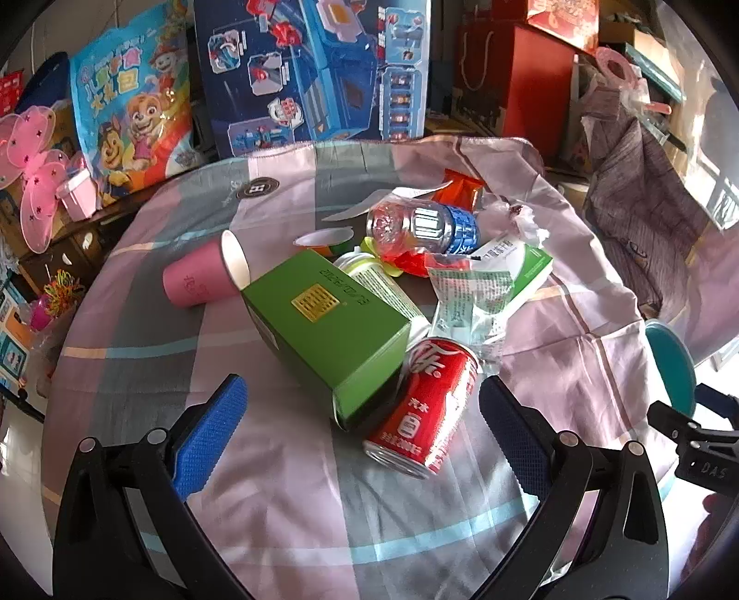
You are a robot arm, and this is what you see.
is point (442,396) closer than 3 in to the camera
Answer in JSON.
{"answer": false}
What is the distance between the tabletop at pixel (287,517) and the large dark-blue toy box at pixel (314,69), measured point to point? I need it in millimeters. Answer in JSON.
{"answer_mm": 599}
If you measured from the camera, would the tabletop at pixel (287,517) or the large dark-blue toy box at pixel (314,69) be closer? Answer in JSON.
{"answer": "tabletop"}
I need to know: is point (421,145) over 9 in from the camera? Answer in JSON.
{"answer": true}
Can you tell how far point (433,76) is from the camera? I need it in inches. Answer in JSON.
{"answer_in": 27.3}
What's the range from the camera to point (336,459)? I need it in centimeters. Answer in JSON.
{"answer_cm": 19.5}
